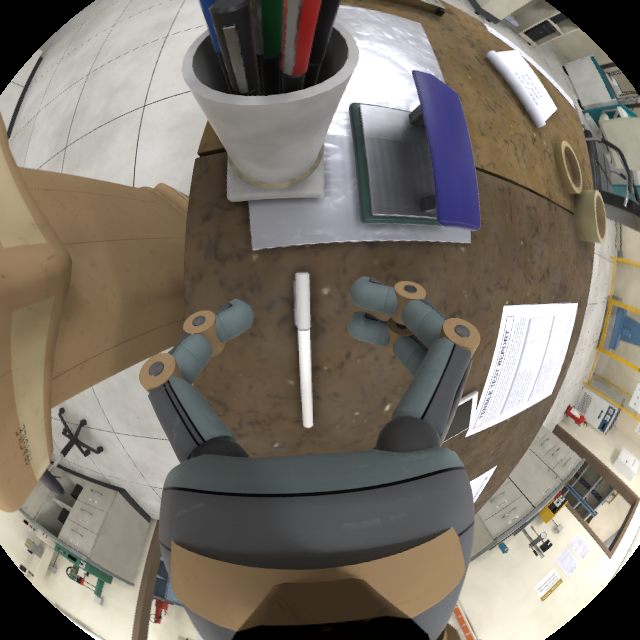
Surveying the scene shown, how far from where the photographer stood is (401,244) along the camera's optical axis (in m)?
0.19

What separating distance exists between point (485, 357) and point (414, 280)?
0.508 feet

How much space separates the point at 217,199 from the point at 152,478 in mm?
2006

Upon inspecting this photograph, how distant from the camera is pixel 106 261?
0.20 m

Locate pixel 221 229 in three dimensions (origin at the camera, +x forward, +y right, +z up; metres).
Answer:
(0.164, -0.077, 0.071)

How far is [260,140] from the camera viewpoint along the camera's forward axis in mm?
76

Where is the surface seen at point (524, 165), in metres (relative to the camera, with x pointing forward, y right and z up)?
(0.176, 0.268, 0.202)

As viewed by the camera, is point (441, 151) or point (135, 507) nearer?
point (441, 151)

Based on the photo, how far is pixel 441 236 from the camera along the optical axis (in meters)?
0.19

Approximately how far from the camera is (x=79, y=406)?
91.9 centimetres

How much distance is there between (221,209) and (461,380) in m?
0.19

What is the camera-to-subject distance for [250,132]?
6.8 centimetres

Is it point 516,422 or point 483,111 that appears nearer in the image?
point 483,111

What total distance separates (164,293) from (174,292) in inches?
1.11

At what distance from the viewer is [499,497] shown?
1047 mm

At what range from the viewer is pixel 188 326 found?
8.9 centimetres

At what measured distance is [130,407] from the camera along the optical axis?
0.98m

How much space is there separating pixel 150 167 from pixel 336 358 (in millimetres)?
1118

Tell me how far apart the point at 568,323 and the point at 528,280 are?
0.712 ft

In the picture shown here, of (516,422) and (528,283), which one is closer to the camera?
(528,283)

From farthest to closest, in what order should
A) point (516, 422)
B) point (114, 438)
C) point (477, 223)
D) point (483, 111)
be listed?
point (114, 438), point (516, 422), point (483, 111), point (477, 223)

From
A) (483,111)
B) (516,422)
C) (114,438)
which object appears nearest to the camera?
(483,111)

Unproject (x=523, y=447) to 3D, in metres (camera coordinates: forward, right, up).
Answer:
(0.375, 0.517, -0.324)
